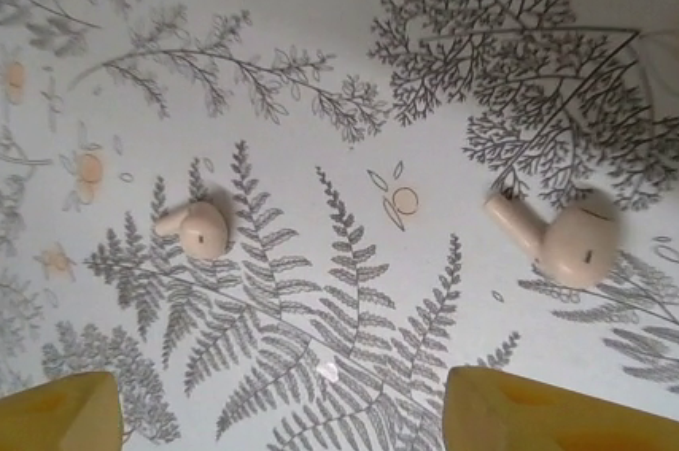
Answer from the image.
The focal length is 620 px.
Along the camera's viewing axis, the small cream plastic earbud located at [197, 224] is 19.4 cm out.
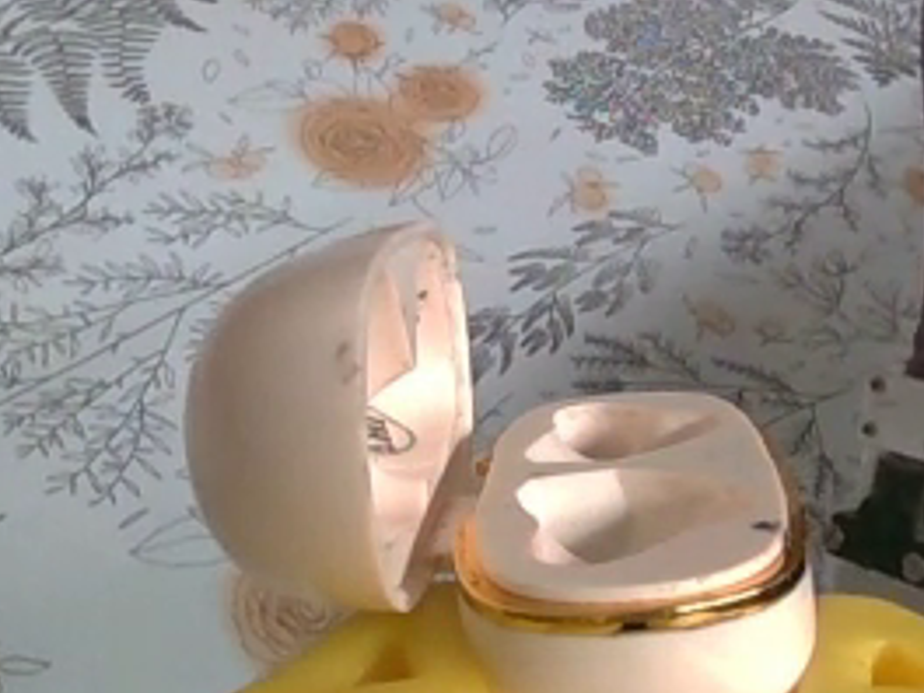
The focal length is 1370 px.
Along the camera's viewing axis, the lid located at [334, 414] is 8.4 cm out.
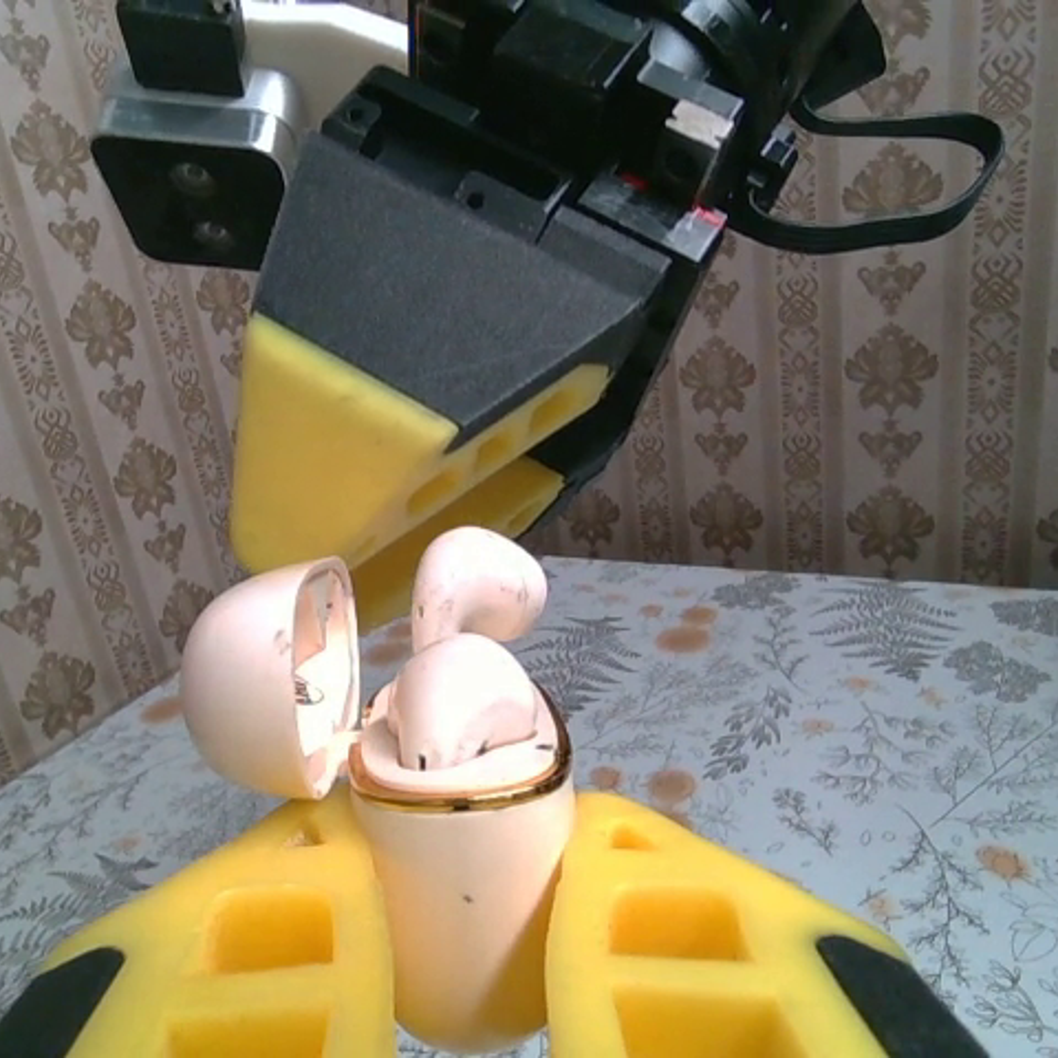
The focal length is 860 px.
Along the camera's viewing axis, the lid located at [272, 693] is 8.0 cm out.
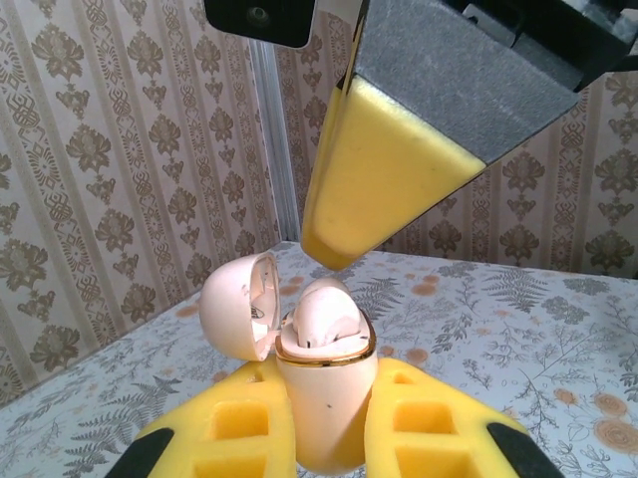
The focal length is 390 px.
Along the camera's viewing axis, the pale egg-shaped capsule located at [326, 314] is 8.1 cm out.
